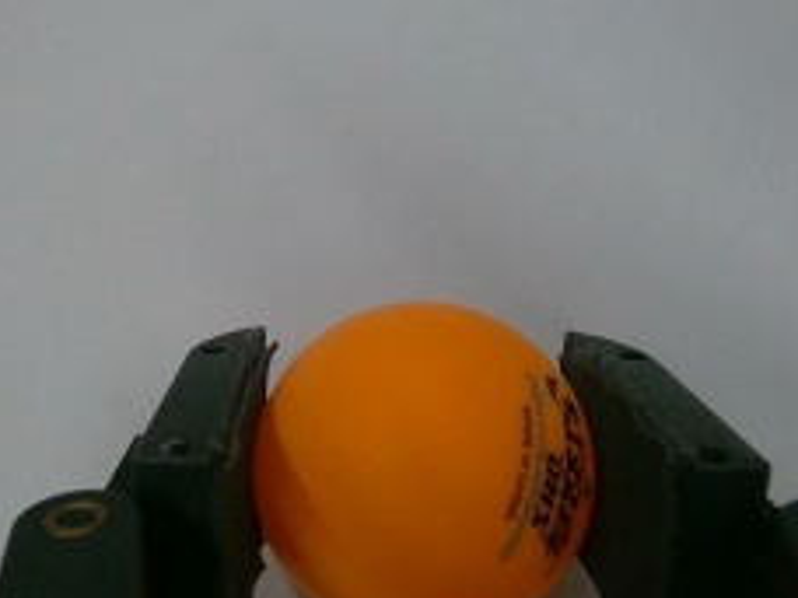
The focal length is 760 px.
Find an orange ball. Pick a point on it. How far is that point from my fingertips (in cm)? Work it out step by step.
Where the fingertips would meet: at (398, 376), depth ≈ 11.2 cm
Orange ball: at (425, 470), depth ≈ 6.2 cm
Ahead = object depth - fingertip depth = 6.2 - 11.2 = -5.0 cm
Right of the fingertips ≈ -0.2 cm
Down from the fingertips ≈ 0.5 cm
Total distance = √(ahead² + right² + down²) = √((-5.0)² + (-0.2)² + 0.5²) = 5.0 cm
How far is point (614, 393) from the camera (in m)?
0.078
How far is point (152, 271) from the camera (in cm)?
13.8
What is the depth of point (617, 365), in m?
0.085
